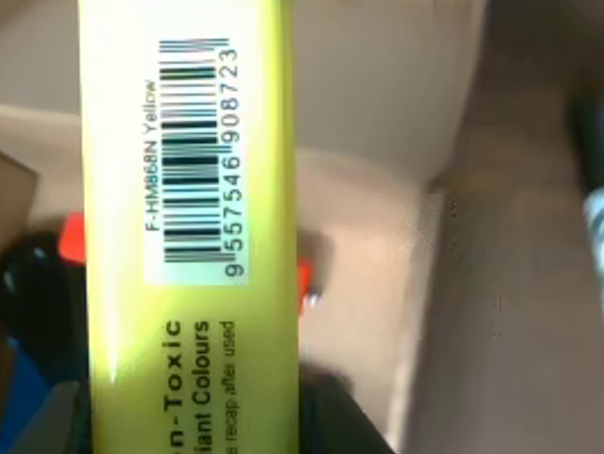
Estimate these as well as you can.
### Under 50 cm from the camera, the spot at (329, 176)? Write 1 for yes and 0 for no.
1

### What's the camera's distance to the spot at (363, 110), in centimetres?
About 24.0 cm

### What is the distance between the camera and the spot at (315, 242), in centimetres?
About 32.2 cm

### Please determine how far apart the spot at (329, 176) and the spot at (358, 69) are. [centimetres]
About 5.1 cm

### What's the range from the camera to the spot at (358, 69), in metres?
About 0.264 m

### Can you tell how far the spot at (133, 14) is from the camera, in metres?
About 0.076 m

